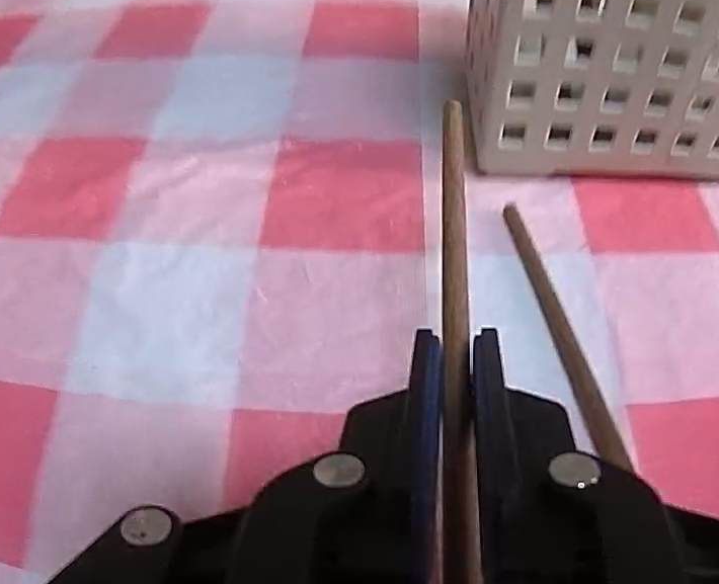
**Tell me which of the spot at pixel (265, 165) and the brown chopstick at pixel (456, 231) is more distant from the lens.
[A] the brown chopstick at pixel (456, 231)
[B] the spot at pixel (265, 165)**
B

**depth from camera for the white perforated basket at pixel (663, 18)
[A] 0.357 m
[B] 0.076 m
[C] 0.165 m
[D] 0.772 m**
C

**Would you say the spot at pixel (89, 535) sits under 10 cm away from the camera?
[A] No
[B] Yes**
A

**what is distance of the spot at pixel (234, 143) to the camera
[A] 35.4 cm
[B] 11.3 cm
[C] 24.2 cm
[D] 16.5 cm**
C

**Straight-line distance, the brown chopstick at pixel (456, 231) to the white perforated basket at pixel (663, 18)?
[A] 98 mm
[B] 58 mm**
A

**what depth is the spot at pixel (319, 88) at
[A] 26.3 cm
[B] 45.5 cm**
A

